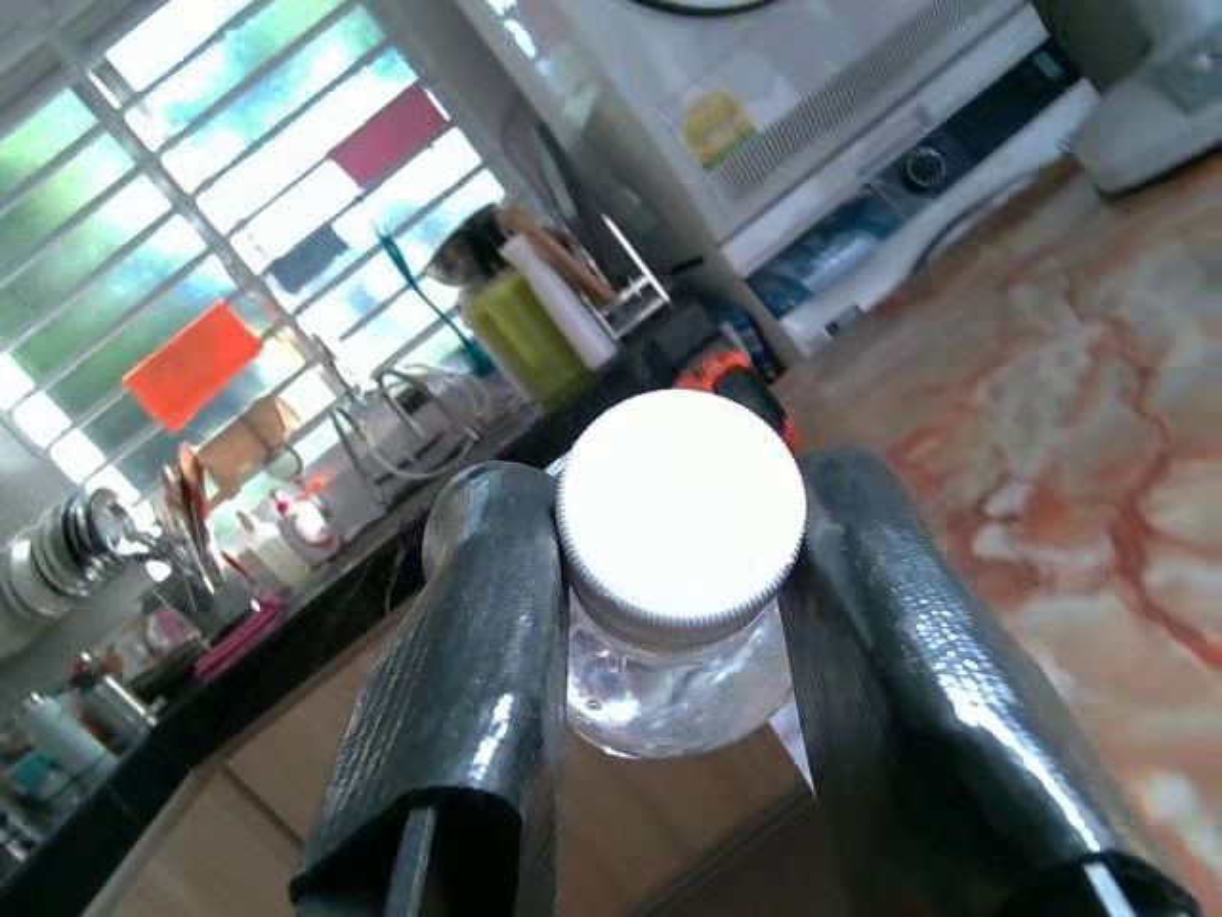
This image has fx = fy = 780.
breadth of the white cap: 2.7 cm.
